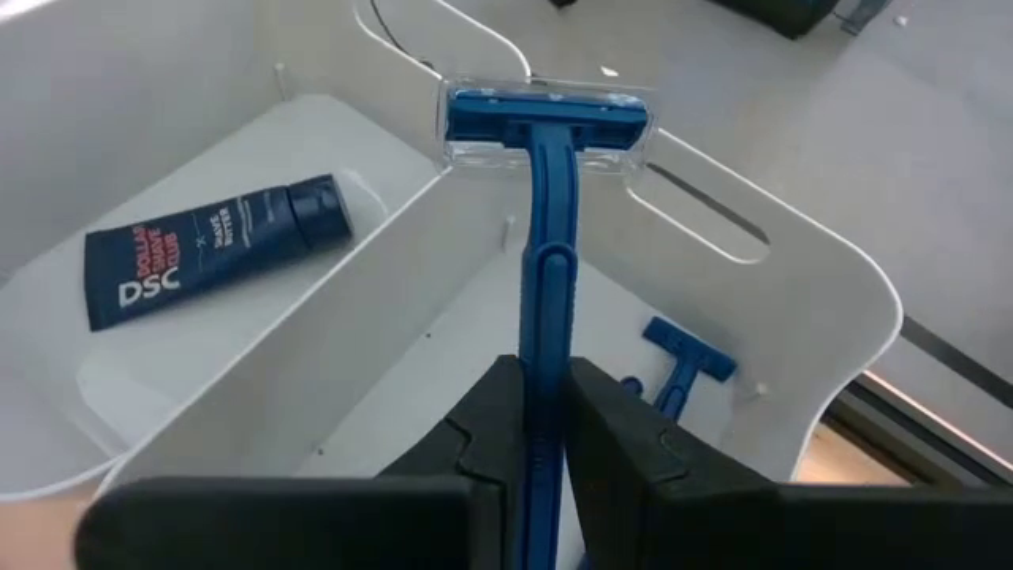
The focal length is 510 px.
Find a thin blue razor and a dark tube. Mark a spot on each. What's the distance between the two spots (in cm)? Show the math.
Thin blue razor: at (538, 238), depth ≈ 9.6 cm
Dark tube: at (214, 247), depth ≈ 20.0 cm
Offset in the image plane ≈ 12.0 cm
Depth offset = 20.0 - 9.6 = 10.4 cm
Straight-line distance = √(offset in the image plane² + depth offset²) = √(12.0² + 10.4²) = 15.9 cm
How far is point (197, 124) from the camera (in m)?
0.229
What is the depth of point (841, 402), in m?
0.208
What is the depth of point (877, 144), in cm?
162.8
